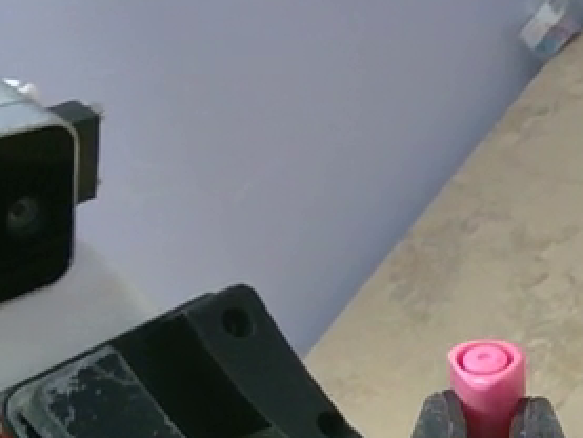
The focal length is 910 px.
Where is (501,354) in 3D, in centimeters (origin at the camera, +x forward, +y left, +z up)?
(13.9, -3.3, -2.1)

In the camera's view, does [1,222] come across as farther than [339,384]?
No

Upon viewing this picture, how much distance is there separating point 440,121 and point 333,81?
0.114 m

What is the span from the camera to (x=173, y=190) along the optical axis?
0.784m

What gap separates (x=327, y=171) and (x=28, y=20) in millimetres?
259

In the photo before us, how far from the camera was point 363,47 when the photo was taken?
0.836 metres

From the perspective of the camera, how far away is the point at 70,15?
746mm

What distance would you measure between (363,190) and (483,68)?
6.80 inches

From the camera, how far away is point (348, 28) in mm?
828

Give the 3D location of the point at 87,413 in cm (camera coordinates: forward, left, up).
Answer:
(18.5, 3.8, -3.8)

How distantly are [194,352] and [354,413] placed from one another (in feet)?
1.616

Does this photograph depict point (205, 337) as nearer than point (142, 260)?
Yes

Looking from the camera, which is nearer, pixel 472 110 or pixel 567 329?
pixel 567 329

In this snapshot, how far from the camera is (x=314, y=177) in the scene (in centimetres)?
82.8

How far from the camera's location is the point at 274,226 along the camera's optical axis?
0.819m

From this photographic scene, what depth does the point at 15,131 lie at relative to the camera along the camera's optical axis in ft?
0.643

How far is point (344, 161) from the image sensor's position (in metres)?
0.838
